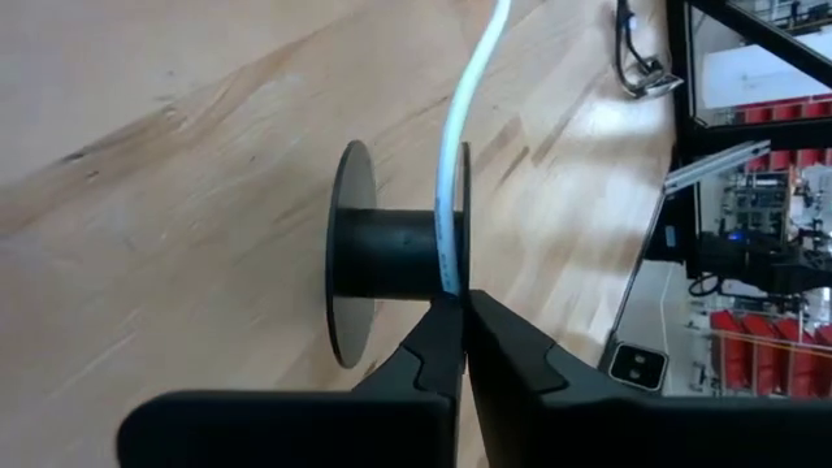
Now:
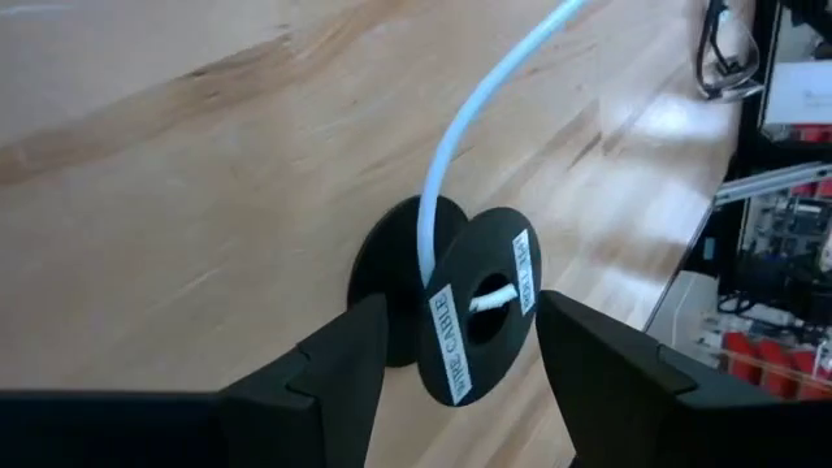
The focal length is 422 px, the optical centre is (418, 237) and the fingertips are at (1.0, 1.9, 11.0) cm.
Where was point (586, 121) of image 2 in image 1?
[510, 137]
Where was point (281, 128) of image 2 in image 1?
[174, 194]
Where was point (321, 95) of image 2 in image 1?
[215, 157]
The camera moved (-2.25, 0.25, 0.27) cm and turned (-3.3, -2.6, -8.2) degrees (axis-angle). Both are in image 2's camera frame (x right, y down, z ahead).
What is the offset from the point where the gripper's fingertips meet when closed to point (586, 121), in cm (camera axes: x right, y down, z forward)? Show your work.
In image 1: (510, 137)
Lens distortion: small
Without the rotation = (510, 137) rotated by (3.3, 2.6, 8.2) degrees = (547, 126)
Disparity in x = 547 - 586 = -39 px
Pixels from centre = 547 - 418 = 129 px
Depth = (focal length * move right - pixels from centre * move ahead) / disparity = (422 * (-2.25) - 129 * 0.27) / (-39) = (-949.5 - 34.83) / (-39) = -984.33 / (-39) = 25.2 cm
Right of the camera = (x - centre x) * depth / focal length = (586 - 418) * 25.2 / 422 = 10.0 cm
Down from the camera = (y - centre y) * depth / focal length = (121 - 237) * 25.2 / 422 = -6.9 cm
Offset = (right, down, depth) - fingertips = (10.0, -6.9, 25.2) - (1.0, 1.9, 11.0) = (9.0, -8.8, 14.2) cm
Between the fingers? no
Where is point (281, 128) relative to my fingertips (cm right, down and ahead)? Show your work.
In image 1: (174, 194)
Lens distortion: small
Without the rotation = (174, 194) rotated by (3.3, 2.6, 8.2) degrees = (207, 138)
Disparity in x = 207 - 281 = -74 px
Pixels from centre = 207 - 418 = -211 px
Depth = (focal length * move right - pixels from centre * move ahead) / disparity = (422 * (-2.25) - (-211) * 0.27) / (-74) = (-949.5 - (-56.97)) / (-74) = -892.53 / (-74) = 12.1 cm
Right of the camera = (x - centre x) * depth / focal length = (281 - 418) * 12.1 / 422 = -3.9 cm
Down from the camera = (y - centre y) * depth / focal length = (128 - 237) * 12.1 / 422 = -3.1 cm
Offset = (right, down, depth) - fingertips = (-3.9, -3.1, 12.1) - (1.0, 1.9, 11.0) = (-4.9, -5.0, 1.1) cm
Between the fingers? no
